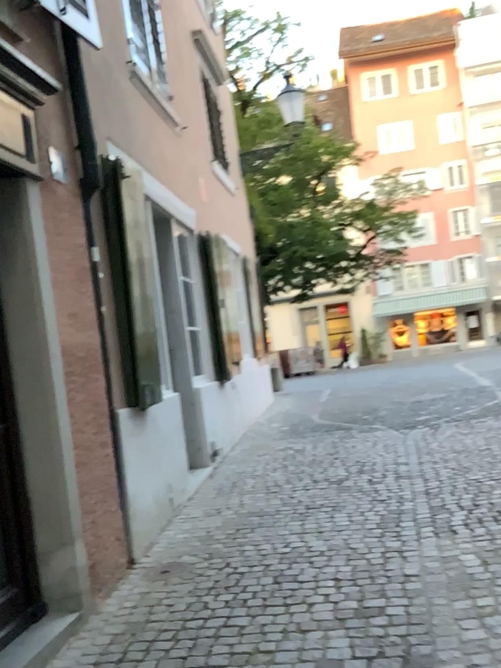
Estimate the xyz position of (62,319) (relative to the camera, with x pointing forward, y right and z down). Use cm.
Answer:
(410, -92, -7)

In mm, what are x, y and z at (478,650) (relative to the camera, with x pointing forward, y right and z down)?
(2970, 829, 1153)

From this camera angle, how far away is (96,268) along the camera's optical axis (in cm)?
465

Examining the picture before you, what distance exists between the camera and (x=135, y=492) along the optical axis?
16.0 feet

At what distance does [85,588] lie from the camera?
13.1ft

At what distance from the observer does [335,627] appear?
336 centimetres

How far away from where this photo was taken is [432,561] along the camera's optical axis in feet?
13.1

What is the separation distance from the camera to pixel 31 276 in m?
3.91

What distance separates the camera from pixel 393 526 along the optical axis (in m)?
4.64

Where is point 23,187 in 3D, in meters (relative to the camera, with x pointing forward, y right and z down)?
(3.90, -1.04, -0.67)

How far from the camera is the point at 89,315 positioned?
4437 mm

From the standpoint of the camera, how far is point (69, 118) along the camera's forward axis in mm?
4529
